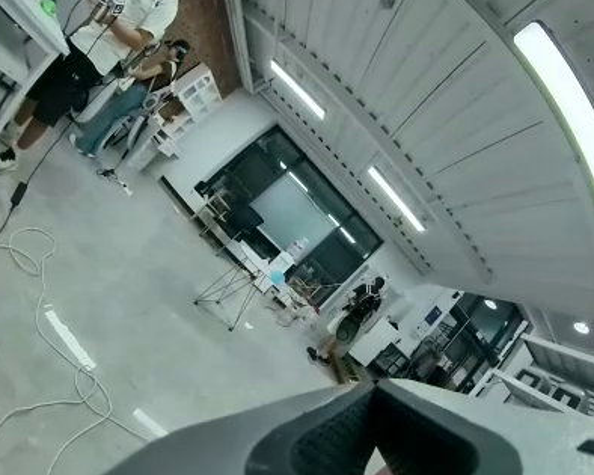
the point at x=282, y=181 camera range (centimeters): 469.1
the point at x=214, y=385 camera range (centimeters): 135.8
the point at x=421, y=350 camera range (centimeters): 423.3
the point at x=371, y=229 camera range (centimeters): 464.7
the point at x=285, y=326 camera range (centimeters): 368.7
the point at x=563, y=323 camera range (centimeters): 337.6
